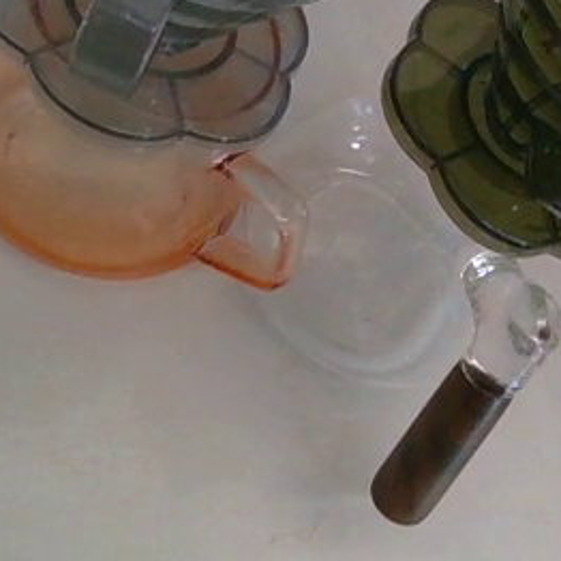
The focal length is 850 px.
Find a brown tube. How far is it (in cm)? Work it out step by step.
Position in the image: (457, 418)
Edges: (409, 426), (463, 465)
Size in pixels = √((463 - 409)² + (465 - 426)²) = 67 px
True size ≈ 2.0 cm
Depth = focal length × true size / size in pixels = 850 × 2.0 / 67 = 25.4 cm
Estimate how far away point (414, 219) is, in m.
0.374
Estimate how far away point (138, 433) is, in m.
0.280
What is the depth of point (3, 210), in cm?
28.5
